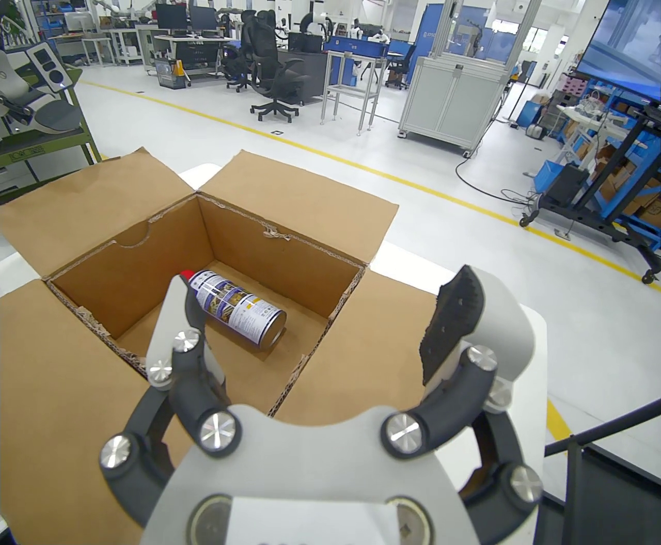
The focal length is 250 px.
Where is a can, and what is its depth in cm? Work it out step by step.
Pixel: (238, 310)
Edge pixels: (223, 324), (244, 290)
Span in the image = sqrt((244 - 223)**2 + (324 - 290)**2) = 40 px
True span ~ 5.8 cm
Distance = focal length * true span / span in the image = 250 * 5.8 / 40 = 36.2 cm
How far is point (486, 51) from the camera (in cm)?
266.6
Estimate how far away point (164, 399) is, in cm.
7.9
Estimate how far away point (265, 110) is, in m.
3.28
